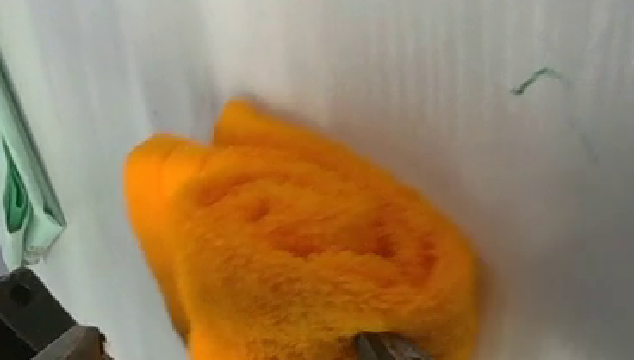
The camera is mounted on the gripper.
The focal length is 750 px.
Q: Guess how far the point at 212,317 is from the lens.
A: Around 0.154 metres
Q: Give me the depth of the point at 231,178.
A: Around 0.164 metres
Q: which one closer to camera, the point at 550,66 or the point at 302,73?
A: The point at 550,66
